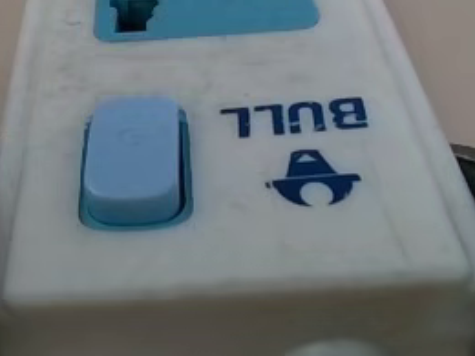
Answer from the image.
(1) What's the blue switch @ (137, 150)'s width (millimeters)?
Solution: About 11 mm.
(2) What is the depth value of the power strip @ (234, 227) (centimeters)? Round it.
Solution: Depth: 8 cm.
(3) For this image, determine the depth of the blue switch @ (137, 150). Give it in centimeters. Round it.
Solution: 8 cm or so.
